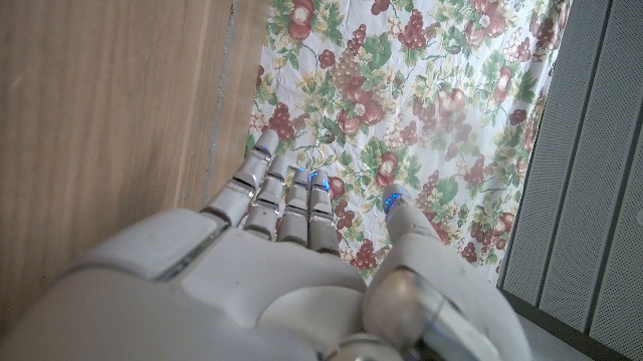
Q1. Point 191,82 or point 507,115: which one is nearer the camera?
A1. point 191,82

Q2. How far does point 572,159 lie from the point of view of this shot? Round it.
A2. roughly 113 cm

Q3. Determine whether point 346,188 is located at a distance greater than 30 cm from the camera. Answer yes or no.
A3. yes

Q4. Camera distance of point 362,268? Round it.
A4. roughly 66 cm

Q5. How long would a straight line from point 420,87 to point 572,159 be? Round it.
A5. roughly 111 cm

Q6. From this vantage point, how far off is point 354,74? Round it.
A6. roughly 59 cm

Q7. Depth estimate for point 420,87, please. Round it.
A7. roughly 62 cm

